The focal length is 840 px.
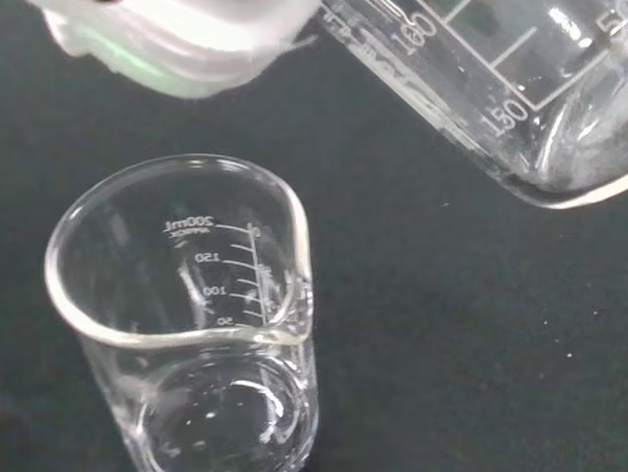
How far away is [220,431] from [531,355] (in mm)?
119

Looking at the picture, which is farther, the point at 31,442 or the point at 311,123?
the point at 311,123

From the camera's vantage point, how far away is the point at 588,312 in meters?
0.327

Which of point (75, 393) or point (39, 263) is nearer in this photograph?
point (75, 393)

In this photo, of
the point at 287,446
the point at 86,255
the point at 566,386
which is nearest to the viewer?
the point at 86,255

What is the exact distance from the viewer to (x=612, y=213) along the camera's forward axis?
1.193 feet

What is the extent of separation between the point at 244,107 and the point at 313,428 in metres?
0.191

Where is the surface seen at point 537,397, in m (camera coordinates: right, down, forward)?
(0.080, 0.058, 0.301)

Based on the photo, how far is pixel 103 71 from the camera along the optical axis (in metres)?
0.446

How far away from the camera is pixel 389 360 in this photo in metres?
0.314

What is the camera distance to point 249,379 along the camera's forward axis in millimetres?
283

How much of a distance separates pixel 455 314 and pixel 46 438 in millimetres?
156

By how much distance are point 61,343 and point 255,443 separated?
0.309 ft

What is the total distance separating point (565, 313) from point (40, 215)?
0.225 meters

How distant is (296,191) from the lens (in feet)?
1.245

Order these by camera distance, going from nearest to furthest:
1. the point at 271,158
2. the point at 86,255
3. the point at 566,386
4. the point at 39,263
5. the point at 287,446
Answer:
the point at 86,255
the point at 287,446
the point at 566,386
the point at 39,263
the point at 271,158

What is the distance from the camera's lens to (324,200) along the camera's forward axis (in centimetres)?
37.5

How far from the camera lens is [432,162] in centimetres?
39.0

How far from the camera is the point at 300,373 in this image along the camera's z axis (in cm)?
27.2

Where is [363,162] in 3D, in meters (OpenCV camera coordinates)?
(0.023, -0.034, 0.392)

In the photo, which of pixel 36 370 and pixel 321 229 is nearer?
pixel 36 370

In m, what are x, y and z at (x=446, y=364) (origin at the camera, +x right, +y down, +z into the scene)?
(0.049, 0.048, 0.312)
